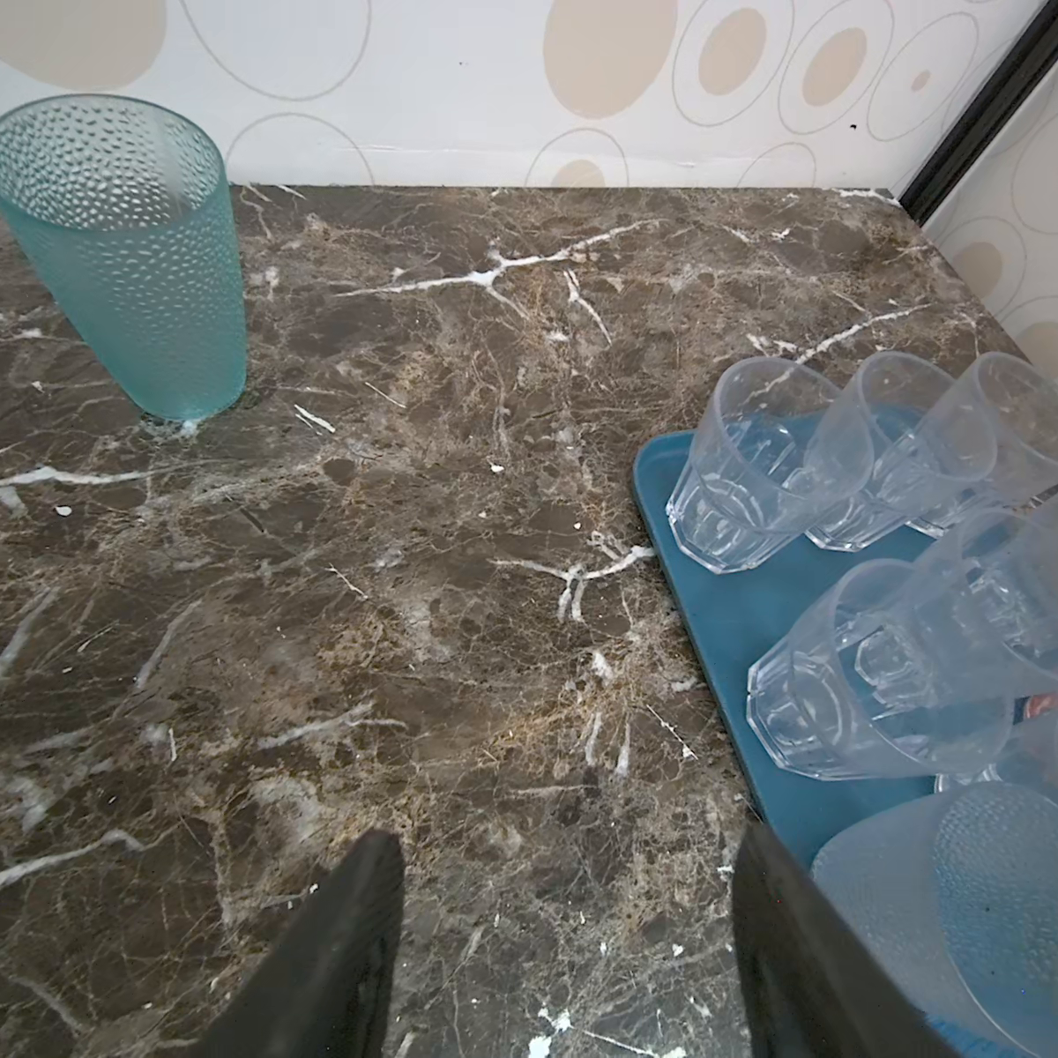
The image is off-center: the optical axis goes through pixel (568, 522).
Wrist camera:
camera frame is x forward, y left, z up. where is the frosted tumbler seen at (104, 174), in cm?
=> (25.2, 19.6, 14.0)
